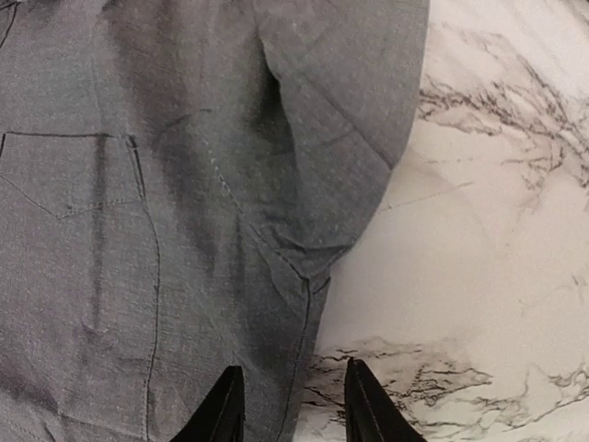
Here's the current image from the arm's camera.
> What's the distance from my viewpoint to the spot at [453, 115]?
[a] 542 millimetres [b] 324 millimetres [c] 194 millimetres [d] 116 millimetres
d
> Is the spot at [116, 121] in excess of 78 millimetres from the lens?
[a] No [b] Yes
b
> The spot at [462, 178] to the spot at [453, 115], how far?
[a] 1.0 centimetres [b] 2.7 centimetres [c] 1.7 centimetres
b
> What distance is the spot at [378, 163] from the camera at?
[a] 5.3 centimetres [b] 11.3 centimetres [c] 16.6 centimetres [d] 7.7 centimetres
b
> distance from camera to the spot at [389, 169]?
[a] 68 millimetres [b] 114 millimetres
b
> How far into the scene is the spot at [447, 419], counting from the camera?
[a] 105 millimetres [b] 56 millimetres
a
